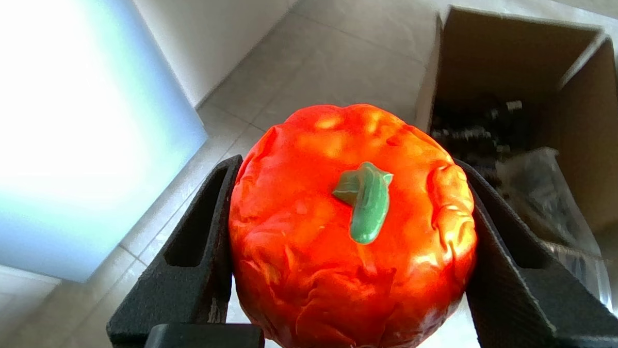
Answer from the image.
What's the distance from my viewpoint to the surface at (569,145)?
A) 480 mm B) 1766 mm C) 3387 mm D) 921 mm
D
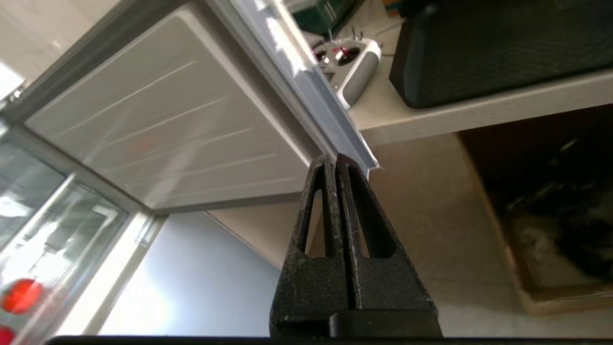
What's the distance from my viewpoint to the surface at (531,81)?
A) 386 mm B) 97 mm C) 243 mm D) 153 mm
A
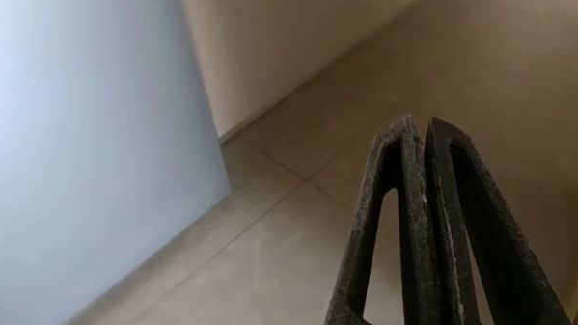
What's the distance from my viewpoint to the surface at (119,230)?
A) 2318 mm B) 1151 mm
B
